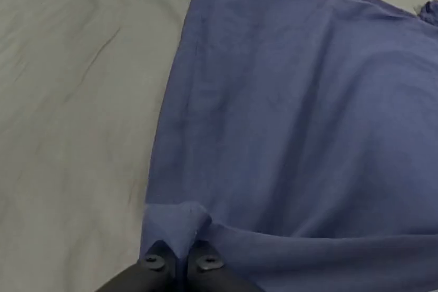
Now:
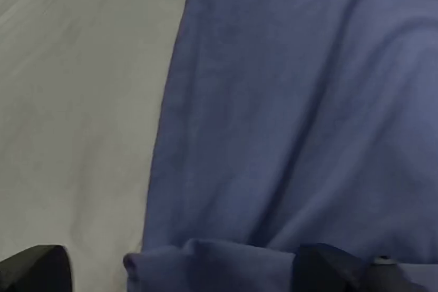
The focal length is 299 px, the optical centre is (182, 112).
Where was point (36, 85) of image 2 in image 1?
[11, 171]
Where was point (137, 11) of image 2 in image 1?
[115, 83]
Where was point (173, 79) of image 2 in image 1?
[155, 170]
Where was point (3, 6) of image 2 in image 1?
out of view
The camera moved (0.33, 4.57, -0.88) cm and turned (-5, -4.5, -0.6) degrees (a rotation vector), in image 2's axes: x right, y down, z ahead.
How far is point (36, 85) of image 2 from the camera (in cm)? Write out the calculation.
Match in image 1: (11, 171)
Lens distortion: too large to triangulate
Depth by eye ~ 21.5 cm
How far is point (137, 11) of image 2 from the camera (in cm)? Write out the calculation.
Match in image 1: (115, 83)
Lens distortion: too large to triangulate
Depth by eye ~ 26.6 cm
